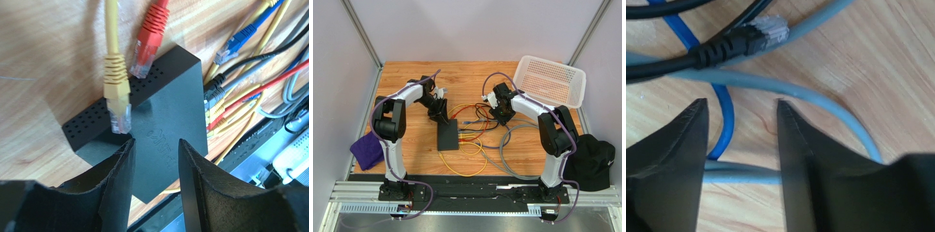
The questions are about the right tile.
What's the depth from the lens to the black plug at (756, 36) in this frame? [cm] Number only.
12.9
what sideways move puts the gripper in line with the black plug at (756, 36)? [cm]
right by 0.7
